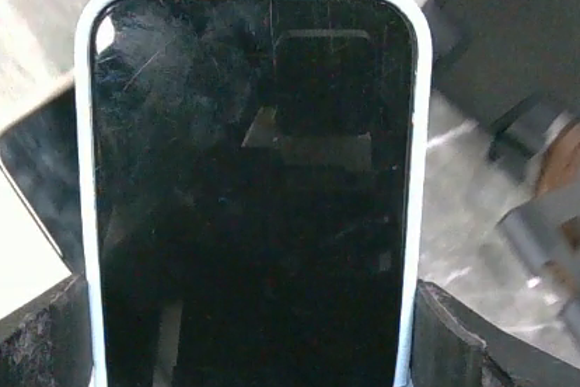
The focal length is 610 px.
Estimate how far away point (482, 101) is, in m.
0.23
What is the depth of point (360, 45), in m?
0.12
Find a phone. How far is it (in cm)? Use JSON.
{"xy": [252, 76], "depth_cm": 12.7}
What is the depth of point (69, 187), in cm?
23.0
